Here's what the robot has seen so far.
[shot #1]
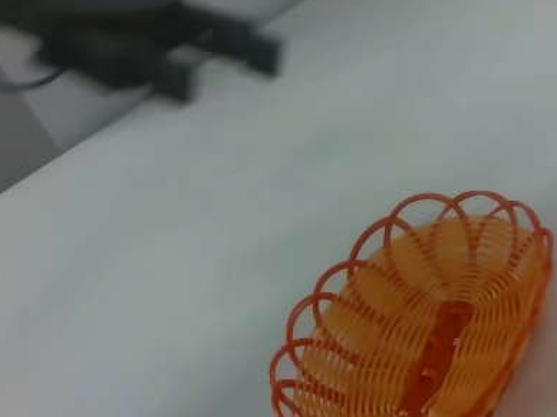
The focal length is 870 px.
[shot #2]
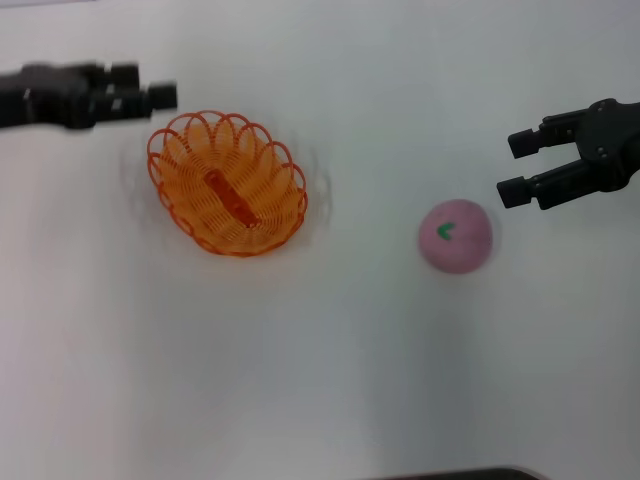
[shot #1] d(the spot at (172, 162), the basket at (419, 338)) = 37.4 cm.
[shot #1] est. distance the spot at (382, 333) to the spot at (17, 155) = 90.1 cm.
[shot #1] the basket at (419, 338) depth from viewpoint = 45.6 cm.
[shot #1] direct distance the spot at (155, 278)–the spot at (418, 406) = 26.8 cm.
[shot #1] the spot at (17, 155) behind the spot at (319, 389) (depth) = 80.1 cm.
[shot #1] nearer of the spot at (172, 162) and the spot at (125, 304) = The spot at (125, 304).
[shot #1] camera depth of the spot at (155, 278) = 63.4 cm.
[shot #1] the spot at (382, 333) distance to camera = 46.8 cm.
